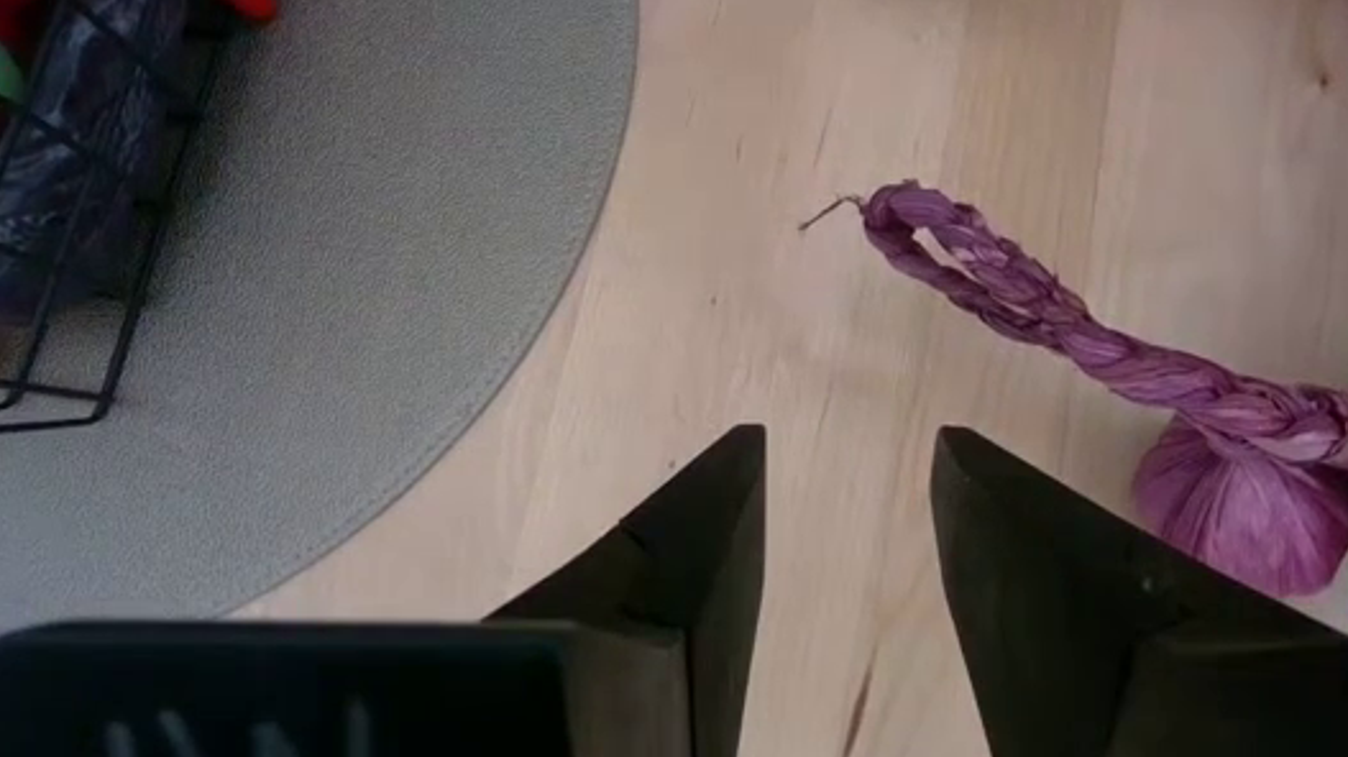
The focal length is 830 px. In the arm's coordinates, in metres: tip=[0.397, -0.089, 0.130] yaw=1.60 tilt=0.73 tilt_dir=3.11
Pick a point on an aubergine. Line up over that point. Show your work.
Aubergine: at (98, 101)
Going straight down, the gripper lands at: (789, 573)
Offset right in the picture ≈ -0.182 m
Offset up in the picture ≈ 0.112 m
Picture right, in the arm's axes = (cos(yaw), sin(yaw)) = (cos(1.60), sin(1.60)) = (-0.029, 1.000)
Picture up, in the arm's axes = (-sin(yaw), cos(yaw)) = (-1.000, -0.029)
Move = offset right × picture right + offset up × picture up = -0.182 × (-0.029, 1.000) + 0.112 × (-1.000, -0.029) = (-0.107, -0.185) m
Goal = tip + move = (0.397, -0.089) + (-0.107, -0.185) = (0.290, -0.274) m
Distance to move = √((-0.107)² + (-0.185)²) = 0.214 m
Lined up before the move (within 0.02 m)? 0.214 ≥ 0.02, so no
